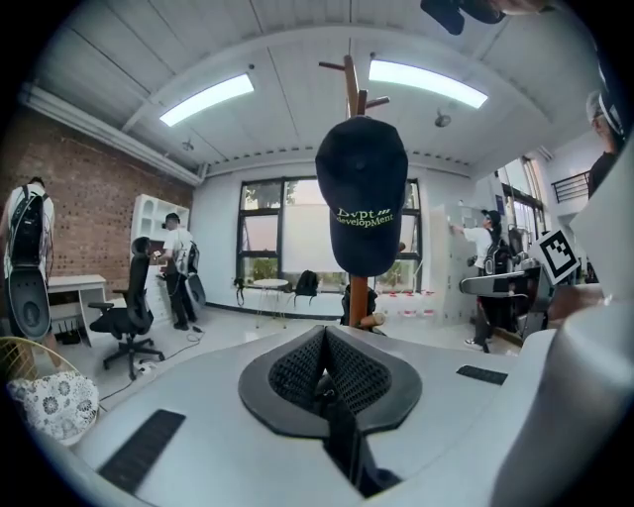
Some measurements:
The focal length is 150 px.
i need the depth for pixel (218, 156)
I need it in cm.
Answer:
224.6 centimetres
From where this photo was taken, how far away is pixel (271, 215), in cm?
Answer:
274.3 centimetres
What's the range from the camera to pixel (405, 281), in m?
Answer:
2.566 metres
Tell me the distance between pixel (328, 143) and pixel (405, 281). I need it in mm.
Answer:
2925 millimetres
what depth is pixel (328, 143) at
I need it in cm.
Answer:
20.8 centimetres
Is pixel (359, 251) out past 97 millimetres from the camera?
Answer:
Yes
